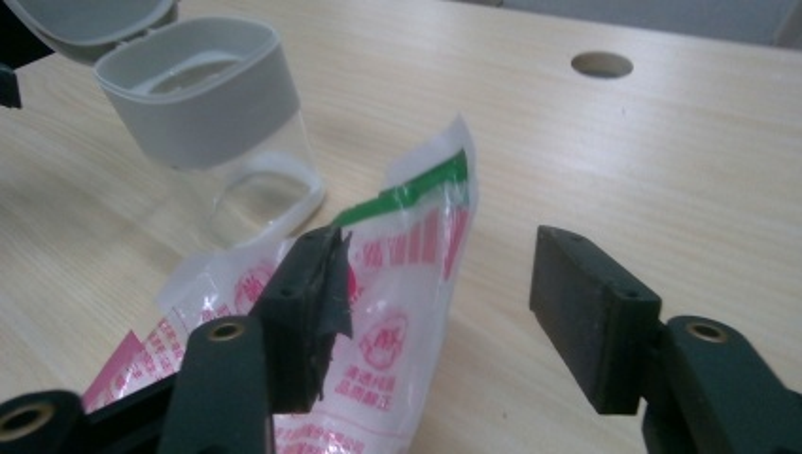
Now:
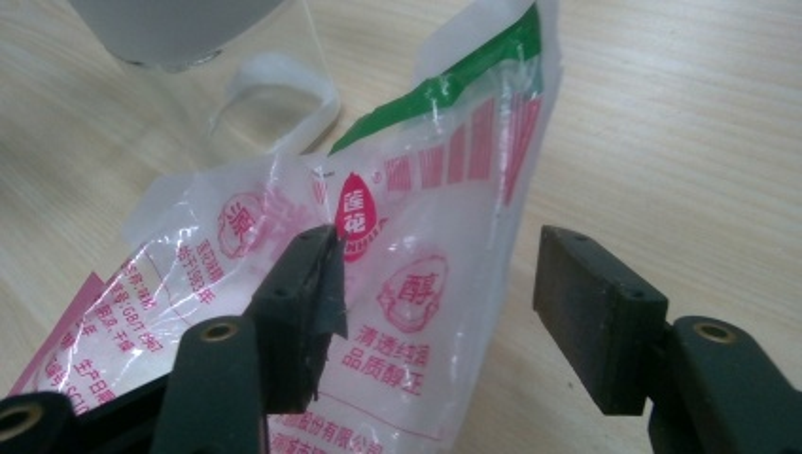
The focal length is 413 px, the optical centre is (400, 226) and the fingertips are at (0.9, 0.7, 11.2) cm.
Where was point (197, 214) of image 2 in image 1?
[217, 284]
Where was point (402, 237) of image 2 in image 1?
[375, 301]
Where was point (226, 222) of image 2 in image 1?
[241, 290]
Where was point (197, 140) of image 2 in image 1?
[206, 221]
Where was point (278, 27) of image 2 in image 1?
[280, 136]
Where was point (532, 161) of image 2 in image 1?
[462, 252]
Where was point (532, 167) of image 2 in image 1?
[461, 255]
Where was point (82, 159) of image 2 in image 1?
[94, 233]
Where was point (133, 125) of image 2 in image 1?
[142, 204]
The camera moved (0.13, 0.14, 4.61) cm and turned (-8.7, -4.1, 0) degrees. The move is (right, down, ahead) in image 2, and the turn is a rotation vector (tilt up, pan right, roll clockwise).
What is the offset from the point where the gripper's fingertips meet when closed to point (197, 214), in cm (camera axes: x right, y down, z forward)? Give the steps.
Match in image 1: (217, 284)
Lens distortion: small
Corrected for the turn = (217, 284) rotated by (8.7, 4.1, 0) degrees = (253, 220)
Parallax in x = 253 - 197 = 56 px
Pixels from centre = 253 - 400 = -147 px
Depth = (focal length × move right - pixels from centre × move ahead) / parallax = (413 × 0.13 - (-147) × 4.61) / 56 = (53.69 - (-677.67)) / 56 = 731.36 / 56 = 13.1 cm
Right of the camera = (x - centre x) × depth / focal length = (197 - 400) × 13.1 / 413 = -6.4 cm
Down from the camera = (y - centre y) × depth / focal length = (214 - 226) × 13.1 / 413 = -0.4 cm
Offset = (right, down, depth) - fingertips = (-6.4, -0.4, 13.1) - (0.9, 0.7, 11.2) = (-7.3, -1.1, 1.9) cm
Is that point where the fingertips would close? no
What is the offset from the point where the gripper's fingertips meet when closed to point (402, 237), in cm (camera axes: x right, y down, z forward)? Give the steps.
Match in image 1: (375, 301)
Lens distortion: small
Corrected for the turn = (375, 301) rotated by (8.7, 4.1, 0) degrees = (405, 237)
Parallax in x = 405 - 402 = 3 px, too small to triangulate
Depth by eye ≈ 12.0 cm
Right of the camera = (x - centre x) × depth / focal length = (402 - 400) × 12.0 / 413 = 0.1 cm
Down from the camera = (y - centre y) × depth / focal length = (237 - 226) × 12.0 / 413 = 0.3 cm
Offset = (right, down, depth) - fingertips = (0.1, 0.3, 12.0) - (0.9, 0.7, 11.2) = (-0.8, -0.4, 0.8) cm
Is that point where the fingertips would close? maybe
